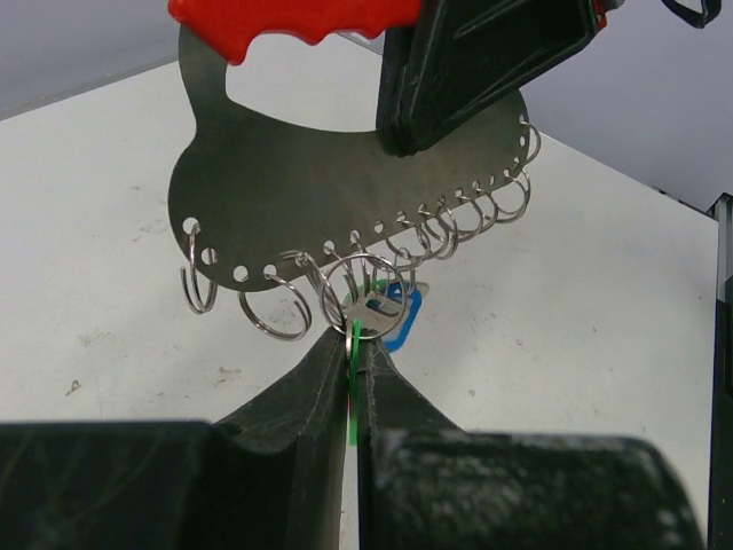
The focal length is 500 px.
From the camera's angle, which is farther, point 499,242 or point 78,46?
point 78,46

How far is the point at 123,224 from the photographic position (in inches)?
16.78

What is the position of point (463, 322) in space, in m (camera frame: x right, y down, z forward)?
(0.086, 0.042, 0.438)

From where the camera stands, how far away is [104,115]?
0.522m

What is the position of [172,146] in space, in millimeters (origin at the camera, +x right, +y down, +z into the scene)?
(-200, -133, 513)

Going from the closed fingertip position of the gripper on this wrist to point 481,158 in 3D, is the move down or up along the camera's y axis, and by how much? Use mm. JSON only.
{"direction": "up", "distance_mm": 62}

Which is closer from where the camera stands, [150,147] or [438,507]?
[438,507]

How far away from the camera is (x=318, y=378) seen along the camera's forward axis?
100 mm

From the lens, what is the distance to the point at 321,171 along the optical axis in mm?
143

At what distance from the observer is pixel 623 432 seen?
396 millimetres

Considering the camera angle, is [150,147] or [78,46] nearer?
[150,147]

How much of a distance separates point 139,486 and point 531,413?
399 mm

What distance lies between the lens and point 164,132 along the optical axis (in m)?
0.526

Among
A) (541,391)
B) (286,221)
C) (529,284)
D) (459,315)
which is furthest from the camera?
(529,284)

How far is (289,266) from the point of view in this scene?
14.1cm

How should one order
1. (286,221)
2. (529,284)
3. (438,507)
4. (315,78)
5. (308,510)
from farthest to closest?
(315,78) → (529,284) → (286,221) → (308,510) → (438,507)

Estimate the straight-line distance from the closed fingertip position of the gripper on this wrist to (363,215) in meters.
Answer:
0.037

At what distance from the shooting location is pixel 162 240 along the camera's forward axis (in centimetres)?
42.4

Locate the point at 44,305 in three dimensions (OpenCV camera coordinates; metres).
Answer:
(-0.233, 0.022, 0.357)

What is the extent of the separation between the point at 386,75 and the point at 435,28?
21 millimetres

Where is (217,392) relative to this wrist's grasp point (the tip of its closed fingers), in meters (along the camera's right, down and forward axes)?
(-0.099, 0.062, 0.192)

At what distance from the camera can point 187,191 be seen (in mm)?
121

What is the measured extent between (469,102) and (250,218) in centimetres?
8.2

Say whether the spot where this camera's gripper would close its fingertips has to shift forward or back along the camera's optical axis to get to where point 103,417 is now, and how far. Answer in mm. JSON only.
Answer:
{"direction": "forward", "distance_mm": 164}

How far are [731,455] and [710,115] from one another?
49.2 centimetres

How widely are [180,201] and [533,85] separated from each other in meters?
0.770
